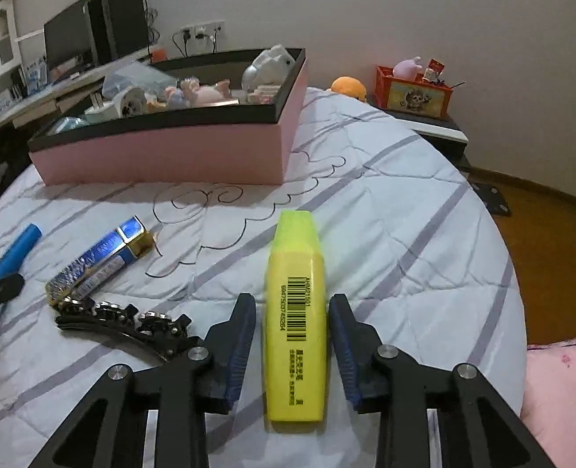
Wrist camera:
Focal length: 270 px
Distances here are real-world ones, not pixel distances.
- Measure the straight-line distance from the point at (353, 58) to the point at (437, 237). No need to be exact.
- around 124 cm
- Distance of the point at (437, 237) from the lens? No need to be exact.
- around 14 cm
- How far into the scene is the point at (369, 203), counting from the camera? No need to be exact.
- around 17 cm
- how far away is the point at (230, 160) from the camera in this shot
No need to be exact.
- around 17 cm
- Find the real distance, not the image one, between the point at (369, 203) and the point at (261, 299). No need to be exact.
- around 9 cm
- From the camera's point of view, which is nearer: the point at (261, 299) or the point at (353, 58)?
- the point at (261, 299)
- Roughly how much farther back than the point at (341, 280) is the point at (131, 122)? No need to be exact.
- around 3 cm
